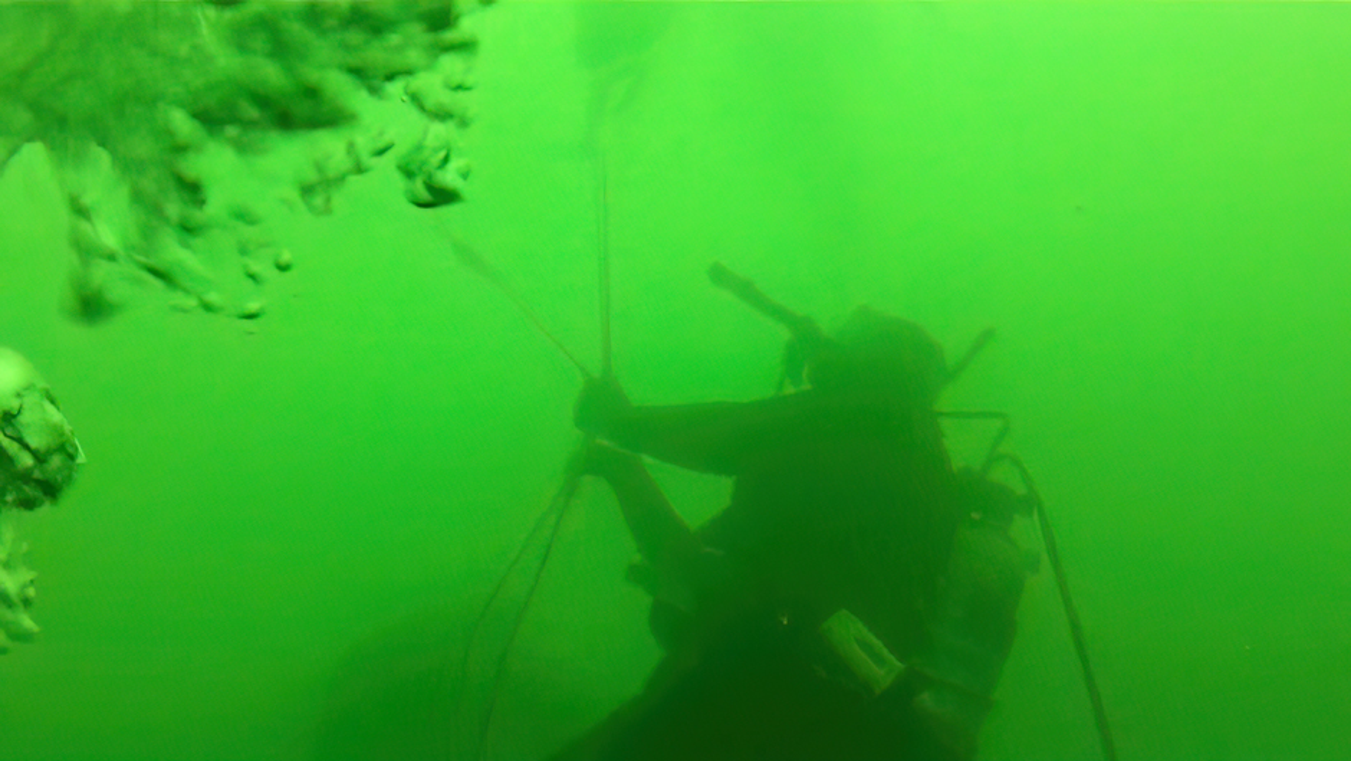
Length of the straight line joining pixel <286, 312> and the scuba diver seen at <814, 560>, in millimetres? Close to 1079 mm.
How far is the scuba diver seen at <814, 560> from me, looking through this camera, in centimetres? Somewhere near 139.3 cm.
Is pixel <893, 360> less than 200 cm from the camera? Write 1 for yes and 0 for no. 1
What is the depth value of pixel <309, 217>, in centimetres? The depth is 148.7 cm.
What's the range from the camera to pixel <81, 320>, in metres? Roughly 1.461 m from the viewpoint.
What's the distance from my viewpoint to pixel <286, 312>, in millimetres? It's roughly 1485 mm from the lens.
